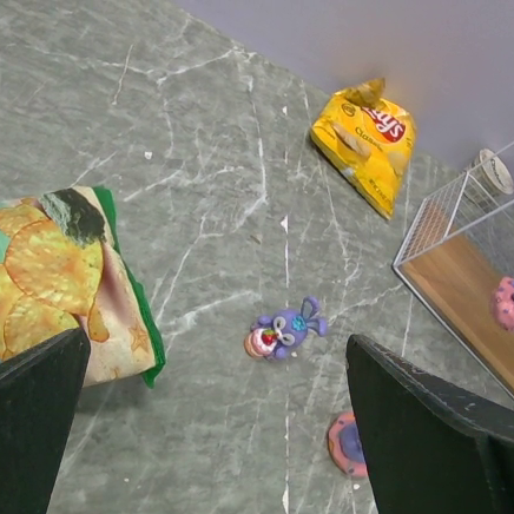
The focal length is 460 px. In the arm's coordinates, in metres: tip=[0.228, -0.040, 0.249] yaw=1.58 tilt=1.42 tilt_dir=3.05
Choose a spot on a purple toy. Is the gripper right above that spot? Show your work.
Purple toy: at (277, 335)
Spot straight below the gripper: (52, 447)
Error right in the picture ~ 0.176 m
Error up in the picture ~ 0.114 m
Picture right, in the arm's axes = (cos(yaw), sin(yaw)) = (cos(1.58), sin(1.58)) = (-0.009, 1.000)
Picture up, in the arm's axes = (-sin(yaw), cos(yaw)) = (-1.000, -0.009)
Move = error right * picture right + error up * picture up = 0.176 * (-0.009, 1.000) + 0.114 * (-1.000, -0.009) = (-0.116, 0.175) m
New position = tip + move = (0.228, -0.040) + (-0.116, 0.175) = (0.112, 0.135) m
Distance to move = sqrt((-0.116)**2 + 0.175**2) = 0.210 m
Lined up (within 0.02 m)? 0.210 >= 0.02, so no
